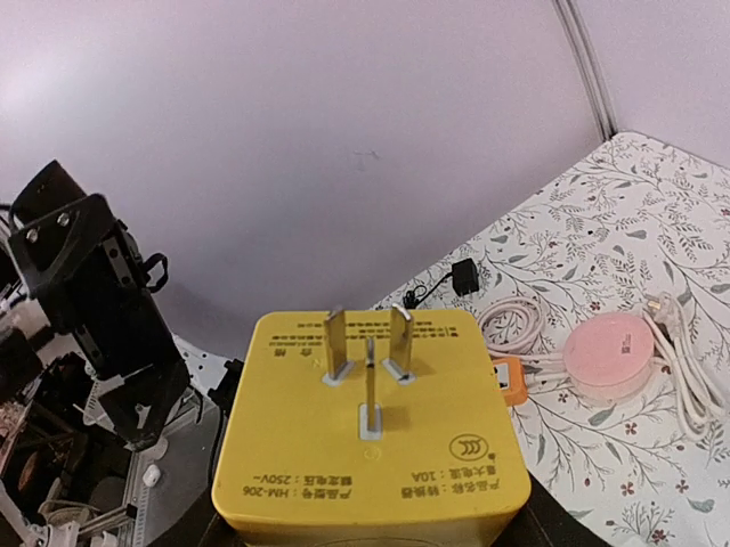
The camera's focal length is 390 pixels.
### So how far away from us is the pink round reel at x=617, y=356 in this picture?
Approximately 32.8 centimeters

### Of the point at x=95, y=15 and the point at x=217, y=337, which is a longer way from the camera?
The point at x=217, y=337

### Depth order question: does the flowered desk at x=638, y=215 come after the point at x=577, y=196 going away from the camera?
No

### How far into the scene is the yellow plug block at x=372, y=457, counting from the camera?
Approximately 6.7 centimeters

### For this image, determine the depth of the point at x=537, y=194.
Approximately 62.9 centimeters

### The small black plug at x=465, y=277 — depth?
Approximately 56.2 centimeters

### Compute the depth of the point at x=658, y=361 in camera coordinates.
Approximately 32.4 centimeters

